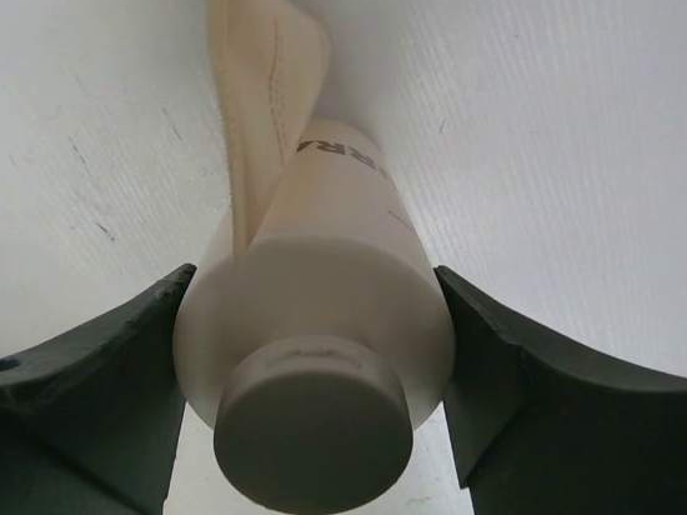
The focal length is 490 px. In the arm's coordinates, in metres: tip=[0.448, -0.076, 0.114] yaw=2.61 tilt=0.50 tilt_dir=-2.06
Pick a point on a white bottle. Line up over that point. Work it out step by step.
White bottle: pixel (314, 343)
Where the gripper would land: (315, 276)
Gap right in the image ≈ 0.001 m
Gap up in the image ≈ 0.016 m, after correcting for the viewing angle (in raw pixels, the point is below the landing spot)
Image right, in the arm's axes = (cos(yaw), sin(yaw)) = (cos(2.61), sin(2.61)) = (-0.862, 0.507)
Image up, in the arm's axes = (-sin(yaw), cos(yaw)) = (-0.507, -0.862)
Move = gap right × image right + gap up × image up = 0.001 × (-0.862, 0.507) + 0.016 × (-0.507, -0.862) = (-0.009, -0.013) m
Goal = tip + move = (0.448, -0.076) + (-0.009, -0.013) = (0.439, -0.089) m
Length of the move = √((-0.009)² + (-0.013)²) = 0.016 m
Lined up before moving (within 0.02 m)? 0.016 < 0.02, so yes
